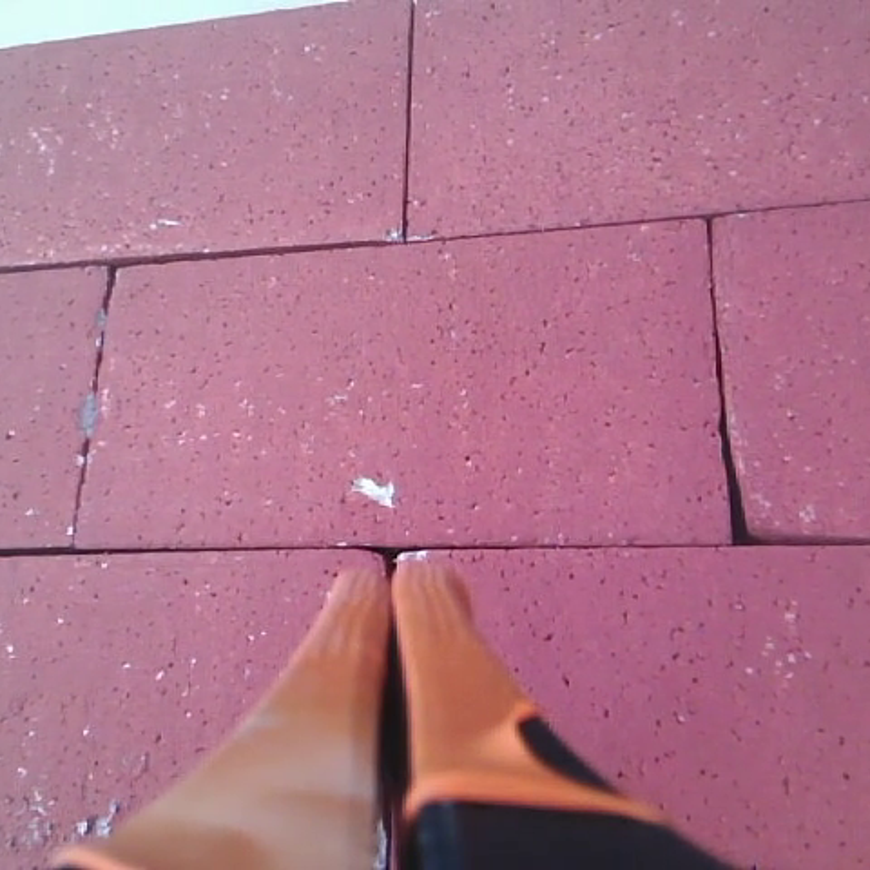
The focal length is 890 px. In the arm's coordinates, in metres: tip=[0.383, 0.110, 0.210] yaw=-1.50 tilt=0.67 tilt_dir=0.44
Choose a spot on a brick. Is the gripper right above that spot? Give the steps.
Brick: at (521, 381)
Going straight down, the gripper lands at: (540, 636)
Offset right in the picture ≈ -0.005 m
Offset up in the picture ≈ 0.088 m
Picture right, in the arm's axes = (cos(yaw), sin(yaw)) = (cos(-1.50), sin(-1.50)) = (0.071, -0.997)
Picture up, in the arm's axes = (-sin(yaw), cos(yaw)) = (0.997, 0.071)
Move = offset right * picture right + offset up * picture up = -0.005 * (0.071, -0.997) + 0.088 * (0.997, 0.071) = (0.087, 0.011) m
Target = tip + move = (0.383, 0.110) + (0.087, 0.011) = (0.470, 0.121) m
Length of the move = sqrt(0.087^2 + 0.011^2) = 0.088 m
Lined up (within 0.02 m)? 0.088 >= 0.02, so no
